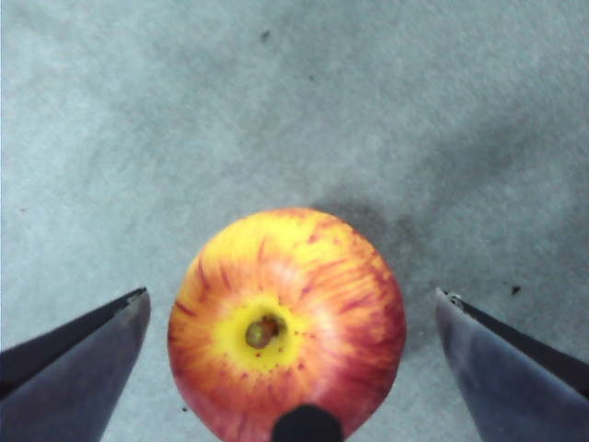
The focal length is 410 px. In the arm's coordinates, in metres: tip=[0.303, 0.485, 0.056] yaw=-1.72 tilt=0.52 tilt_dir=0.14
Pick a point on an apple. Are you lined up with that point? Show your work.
Apple: at (285, 323)
Spot straight below the gripper: (301, 299)
Gap right in the image ≈ 0.001 m
Gap up in the image ≈ -0.004 m
Image right, in the arm's axes = (cos(yaw), sin(yaw)) = (cos(-1.72), sin(-1.72)) = (-0.149, -0.989)
Image up, in the arm's axes = (-sin(yaw), cos(yaw)) = (0.989, -0.149)
Move = gap right * image right + gap up * image up = 0.001 * (-0.149, -0.989) + (-0.004) * (0.989, -0.149) = (-0.004, 0.000) m
Goal = tip + move = (0.303, 0.485) + (-0.004, 0.000) = (0.299, 0.485) m
Distance to move = sqrt((-0.004)^2 + 0.000^2) = 0.004 m
Lined up (within 0.02 m)? 0.004 < 0.02, so yes
